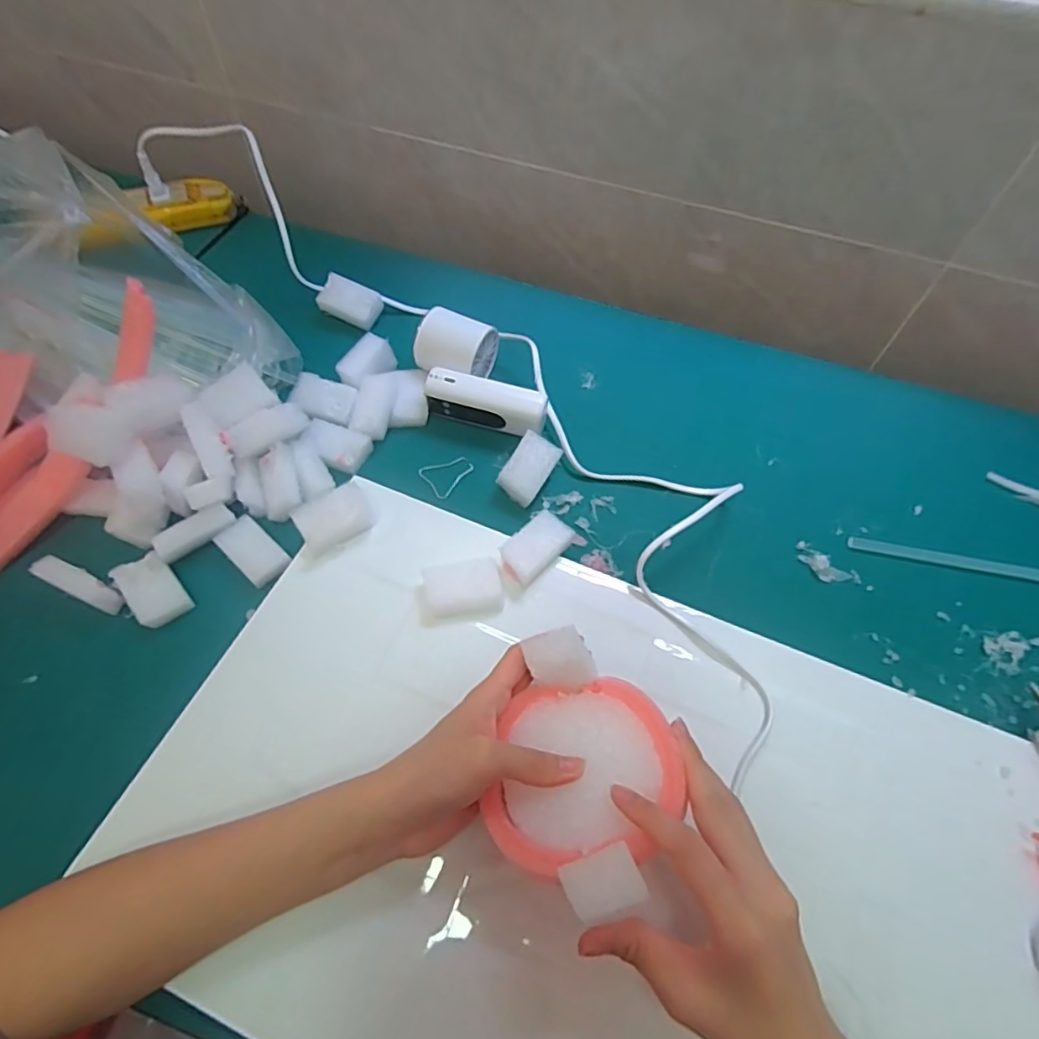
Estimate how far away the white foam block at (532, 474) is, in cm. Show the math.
Endpoints: (547, 440), (509, 498)
Actual size ≈ 5.3 cm
Apparent size = √((547 - 509)² + (498 - 440)²) = 69 px
Focal length ≈ 580 px
Depth = focal length × actual size / apparent size = 580 × 5.3 / 69 = 44.6 cm
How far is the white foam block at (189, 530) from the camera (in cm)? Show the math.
Endpoints: (156, 554), (230, 510)
Actual size ≈ 5.9 cm
Apparent size = √((230 - 156)² + (554 - 510)²) = 86 px
Depth = focal length × actual size / apparent size = 580 × 5.9 / 86 = 39.8 cm
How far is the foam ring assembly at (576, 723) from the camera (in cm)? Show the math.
Endpoints: (582, 637), (582, 921)
Actual size ≈ 14.3 cm
Apparent size = 921 - 637 = 284 px
Depth = focal length × actual size / apparent size = 580 × 14.3 / 284 = 29.2 cm
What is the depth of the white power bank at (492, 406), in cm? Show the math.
Endpoints: (424, 388), (546, 417)
Actual size ≈ 10.0 cm
Apparent size = √((546 - 424)² + (417 - 388)²) = 125 px
Depth = focal length × actual size / apparent size = 580 × 10.0 / 125 = 46.4 cm
